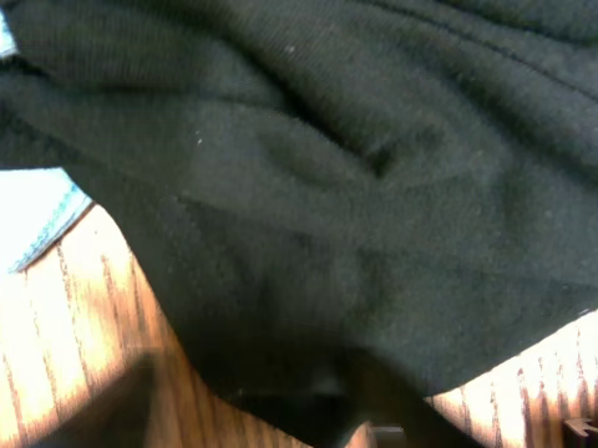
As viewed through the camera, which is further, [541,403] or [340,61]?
[541,403]

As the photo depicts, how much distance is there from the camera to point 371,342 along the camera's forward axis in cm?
9.8

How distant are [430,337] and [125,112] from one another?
0.288 ft

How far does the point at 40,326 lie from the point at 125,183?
4.5 cm

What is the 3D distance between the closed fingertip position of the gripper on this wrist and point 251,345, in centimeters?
0.6

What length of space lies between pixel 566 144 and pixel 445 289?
0.134 feet

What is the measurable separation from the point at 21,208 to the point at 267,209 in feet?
0.20

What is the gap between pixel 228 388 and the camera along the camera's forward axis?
0.10 m

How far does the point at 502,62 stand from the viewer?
0.09 m

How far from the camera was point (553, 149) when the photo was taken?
0.311 feet

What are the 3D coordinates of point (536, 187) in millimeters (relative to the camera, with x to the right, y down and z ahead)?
(53, -8, 96)

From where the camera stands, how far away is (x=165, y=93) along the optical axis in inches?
3.21

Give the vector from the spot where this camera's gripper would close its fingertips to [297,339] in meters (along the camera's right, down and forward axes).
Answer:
(0.009, -0.007, 0.003)

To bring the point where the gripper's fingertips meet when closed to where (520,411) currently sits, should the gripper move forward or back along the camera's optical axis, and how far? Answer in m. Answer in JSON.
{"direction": "forward", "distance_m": 0.020}

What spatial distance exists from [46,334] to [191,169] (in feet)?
0.20

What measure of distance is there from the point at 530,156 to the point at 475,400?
0.07 metres

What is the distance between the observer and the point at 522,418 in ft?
0.38

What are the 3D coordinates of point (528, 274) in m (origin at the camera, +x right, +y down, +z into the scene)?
(0.053, 0.012, 0.098)

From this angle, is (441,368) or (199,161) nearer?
(199,161)

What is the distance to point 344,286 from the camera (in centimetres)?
9.6

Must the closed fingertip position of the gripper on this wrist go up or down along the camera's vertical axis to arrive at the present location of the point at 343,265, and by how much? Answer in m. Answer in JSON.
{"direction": "up", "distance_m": 0.025}

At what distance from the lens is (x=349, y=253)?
95 millimetres

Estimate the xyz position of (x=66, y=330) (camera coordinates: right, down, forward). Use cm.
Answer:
(-6.0, 2.7, 9.8)

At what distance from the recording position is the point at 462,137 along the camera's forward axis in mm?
93
